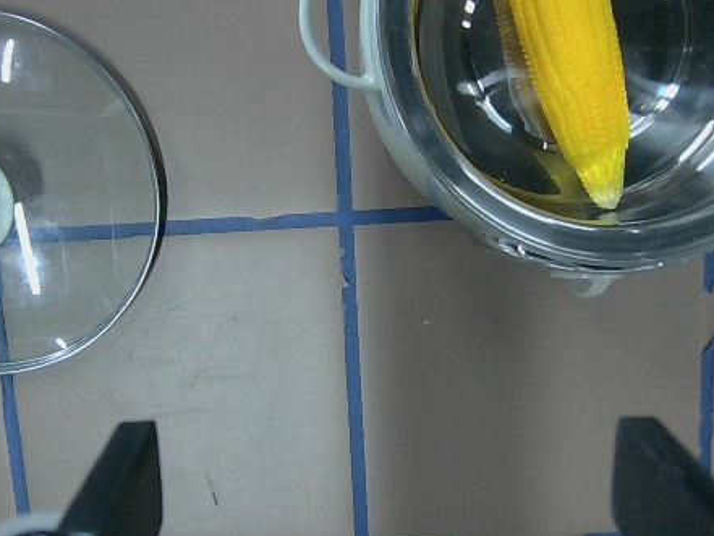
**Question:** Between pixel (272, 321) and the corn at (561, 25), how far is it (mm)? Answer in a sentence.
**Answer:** Pixel (272, 321) lies at a distance from the corn at (561, 25) of about 257 millimeters.

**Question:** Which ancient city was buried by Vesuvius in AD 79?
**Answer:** Pompeii was buried by the eruption of Vesuvius in AD 79, as was nearby Herculaneum.

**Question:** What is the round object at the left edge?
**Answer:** A clear glass lid.

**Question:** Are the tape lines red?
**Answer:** No, the tape lines are blue.

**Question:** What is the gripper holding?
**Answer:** The gripper isn't holding anything.

